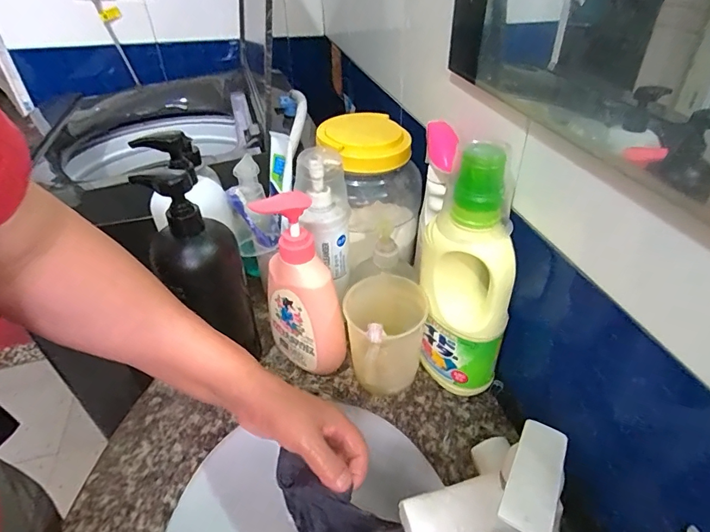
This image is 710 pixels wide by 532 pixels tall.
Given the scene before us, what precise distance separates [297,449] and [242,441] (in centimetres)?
17.2

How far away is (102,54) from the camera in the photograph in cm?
103.2

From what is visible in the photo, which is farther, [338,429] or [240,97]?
[240,97]

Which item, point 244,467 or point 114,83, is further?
point 114,83

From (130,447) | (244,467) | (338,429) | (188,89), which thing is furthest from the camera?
(188,89)

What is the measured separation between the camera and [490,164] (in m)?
0.35

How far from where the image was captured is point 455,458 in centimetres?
42.8

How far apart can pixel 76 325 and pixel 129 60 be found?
94.3 cm

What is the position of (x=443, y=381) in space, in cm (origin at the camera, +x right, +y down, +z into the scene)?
(10.2, 13.1, 48.2)

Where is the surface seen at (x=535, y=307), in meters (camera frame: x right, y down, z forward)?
(0.173, 0.040, 0.400)

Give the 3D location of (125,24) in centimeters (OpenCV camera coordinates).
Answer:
(-52.1, -55.2, 100.3)

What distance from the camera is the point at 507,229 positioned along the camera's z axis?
397mm

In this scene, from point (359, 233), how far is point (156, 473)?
1.314 feet

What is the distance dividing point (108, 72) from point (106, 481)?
3.236 feet

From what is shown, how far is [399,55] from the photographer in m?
1.03

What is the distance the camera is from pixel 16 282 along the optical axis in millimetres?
319

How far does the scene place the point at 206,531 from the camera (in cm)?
46.1

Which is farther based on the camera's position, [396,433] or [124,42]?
[124,42]

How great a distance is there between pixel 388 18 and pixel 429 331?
85.7 cm

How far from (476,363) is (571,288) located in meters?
0.14

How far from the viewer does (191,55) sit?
1066mm

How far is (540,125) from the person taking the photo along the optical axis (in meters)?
0.33

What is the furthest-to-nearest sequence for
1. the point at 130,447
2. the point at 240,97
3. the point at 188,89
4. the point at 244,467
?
the point at 188,89
the point at 240,97
the point at 244,467
the point at 130,447
